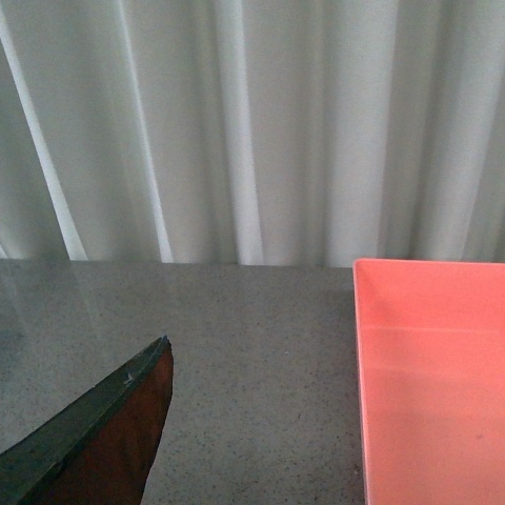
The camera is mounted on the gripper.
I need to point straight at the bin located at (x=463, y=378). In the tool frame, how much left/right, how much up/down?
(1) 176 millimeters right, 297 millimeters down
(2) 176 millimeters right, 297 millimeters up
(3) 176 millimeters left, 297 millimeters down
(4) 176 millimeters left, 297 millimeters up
(1) 176 millimeters right, 297 millimeters down
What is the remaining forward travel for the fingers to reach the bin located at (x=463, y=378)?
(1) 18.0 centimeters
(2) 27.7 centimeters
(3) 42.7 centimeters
(2) 27.7 centimeters
